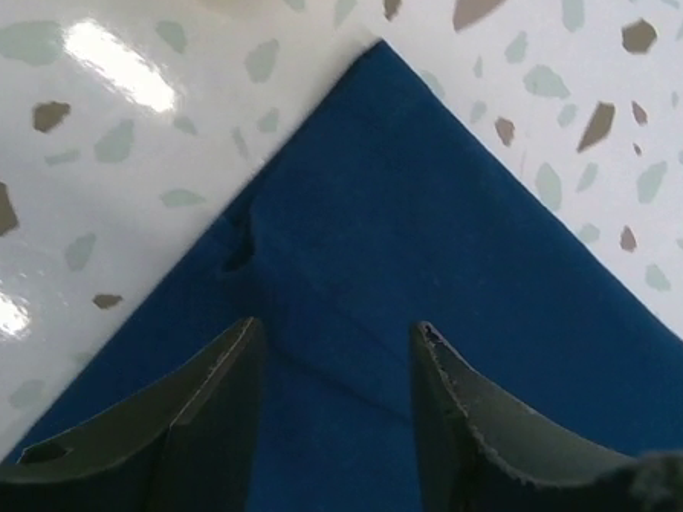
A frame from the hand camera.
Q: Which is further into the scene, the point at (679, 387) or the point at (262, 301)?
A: point at (679, 387)
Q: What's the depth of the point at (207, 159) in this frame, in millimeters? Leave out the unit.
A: 207
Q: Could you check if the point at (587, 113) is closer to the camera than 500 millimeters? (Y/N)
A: Y
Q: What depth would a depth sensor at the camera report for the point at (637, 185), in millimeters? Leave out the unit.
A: 257
